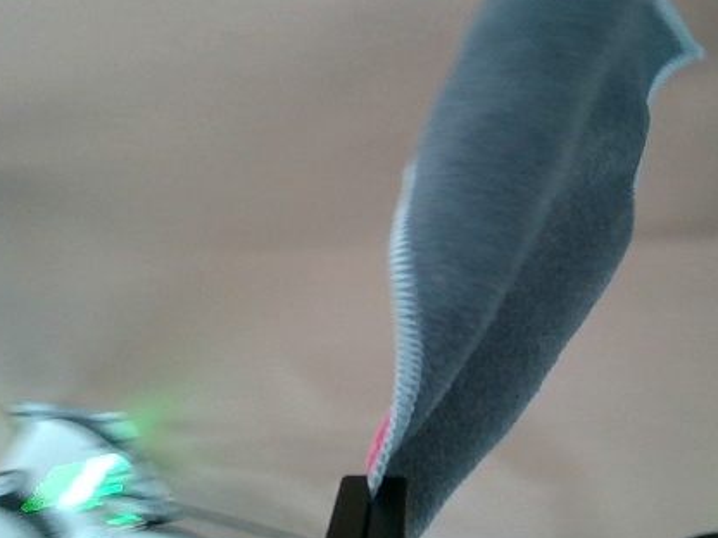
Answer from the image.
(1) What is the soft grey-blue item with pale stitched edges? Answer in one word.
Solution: Cloth
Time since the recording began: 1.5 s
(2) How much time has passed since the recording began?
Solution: 1.5 seconds
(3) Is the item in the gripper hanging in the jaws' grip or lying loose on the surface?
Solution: It is held by one end in the gripper's jaws.
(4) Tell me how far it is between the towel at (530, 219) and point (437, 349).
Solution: 3.8 cm.
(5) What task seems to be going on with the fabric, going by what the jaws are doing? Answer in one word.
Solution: Grasping
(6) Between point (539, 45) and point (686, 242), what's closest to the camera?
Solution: Point (539, 45).
